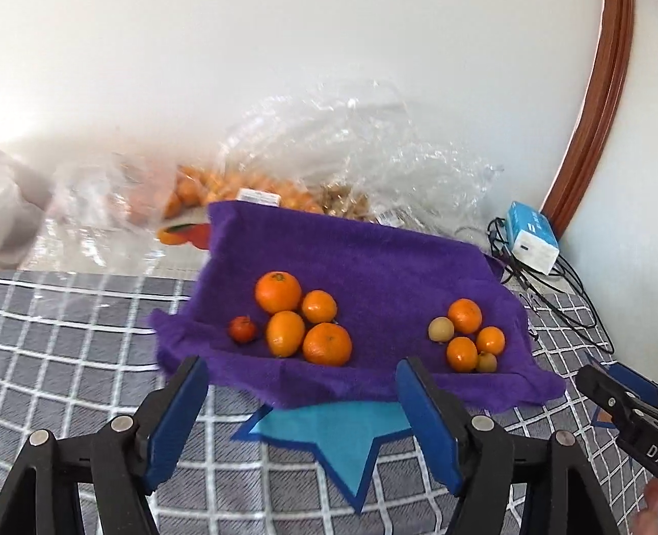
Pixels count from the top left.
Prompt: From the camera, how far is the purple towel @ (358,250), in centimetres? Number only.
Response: 38.6

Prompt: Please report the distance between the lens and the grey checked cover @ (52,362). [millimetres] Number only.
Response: 191

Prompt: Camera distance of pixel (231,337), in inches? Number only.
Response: 9.8

